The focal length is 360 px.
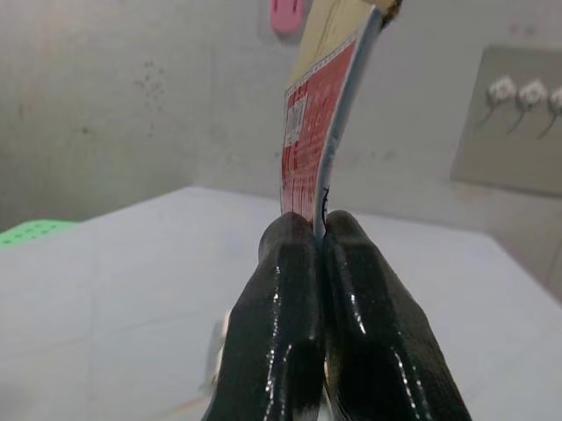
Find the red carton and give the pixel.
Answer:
(310, 139)

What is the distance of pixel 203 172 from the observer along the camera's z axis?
0.968 meters

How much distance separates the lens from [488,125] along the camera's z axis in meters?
0.844

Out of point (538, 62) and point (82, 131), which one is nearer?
point (538, 62)

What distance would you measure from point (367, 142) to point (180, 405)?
76.7 cm

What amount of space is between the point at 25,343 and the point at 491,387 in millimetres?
420

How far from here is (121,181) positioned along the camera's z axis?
1.024 metres

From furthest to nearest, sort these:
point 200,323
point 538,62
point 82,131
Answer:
point 82,131, point 538,62, point 200,323

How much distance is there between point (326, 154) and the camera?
7.9 cm

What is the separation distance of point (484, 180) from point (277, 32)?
0.626 metres

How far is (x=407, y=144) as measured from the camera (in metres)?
0.888

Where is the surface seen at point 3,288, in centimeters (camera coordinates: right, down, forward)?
(-29.8, 8.9, 38.0)

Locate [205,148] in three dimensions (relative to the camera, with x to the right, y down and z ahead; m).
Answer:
(-0.203, -0.152, 0.954)

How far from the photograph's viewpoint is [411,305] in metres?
0.064

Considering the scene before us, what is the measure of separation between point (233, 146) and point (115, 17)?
18.17 inches

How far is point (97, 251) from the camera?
19.59 inches

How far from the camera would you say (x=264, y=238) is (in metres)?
0.085

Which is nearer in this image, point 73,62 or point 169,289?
point 169,289
